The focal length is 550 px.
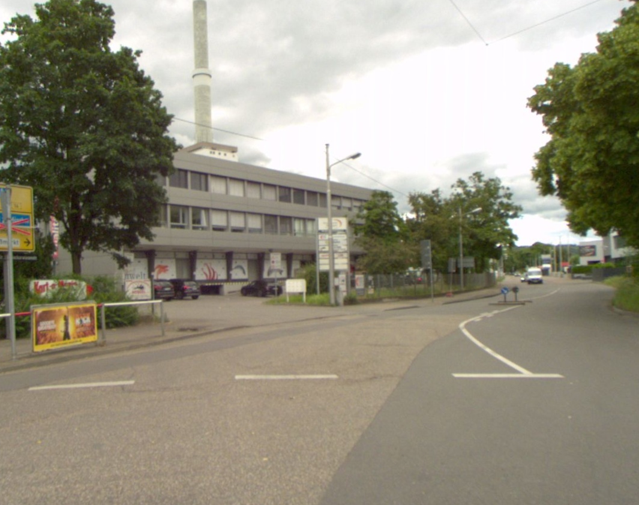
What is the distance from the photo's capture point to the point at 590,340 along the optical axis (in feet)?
48.6

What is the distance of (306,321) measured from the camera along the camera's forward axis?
22861 mm

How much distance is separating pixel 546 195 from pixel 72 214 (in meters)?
23.3

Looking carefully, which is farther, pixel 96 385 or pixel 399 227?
pixel 399 227

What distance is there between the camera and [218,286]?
171ft

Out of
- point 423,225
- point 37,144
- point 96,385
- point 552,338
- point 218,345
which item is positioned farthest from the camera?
point 423,225

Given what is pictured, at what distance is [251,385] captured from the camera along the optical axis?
845 cm

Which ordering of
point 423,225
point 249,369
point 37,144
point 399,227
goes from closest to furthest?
point 249,369, point 37,144, point 399,227, point 423,225

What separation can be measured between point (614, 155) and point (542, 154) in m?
9.01

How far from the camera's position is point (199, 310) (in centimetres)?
2905

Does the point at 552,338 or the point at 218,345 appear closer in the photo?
the point at 218,345

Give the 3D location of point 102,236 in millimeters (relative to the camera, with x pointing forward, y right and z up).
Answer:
(20841, -8783, 657)

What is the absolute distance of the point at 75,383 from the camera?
27.7 ft

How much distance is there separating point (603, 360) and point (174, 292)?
3241 cm

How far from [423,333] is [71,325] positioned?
9.75 meters

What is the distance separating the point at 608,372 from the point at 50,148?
1597 centimetres

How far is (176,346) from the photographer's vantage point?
13.6 m

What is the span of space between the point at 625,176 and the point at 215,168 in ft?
107

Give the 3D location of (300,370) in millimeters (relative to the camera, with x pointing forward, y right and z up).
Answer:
(9903, -427, -2140)

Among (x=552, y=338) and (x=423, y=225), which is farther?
(x=423, y=225)

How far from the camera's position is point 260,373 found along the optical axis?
31.3 feet

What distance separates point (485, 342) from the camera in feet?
46.4

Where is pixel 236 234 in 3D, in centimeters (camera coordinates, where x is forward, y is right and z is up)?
(5144, -822, 165)
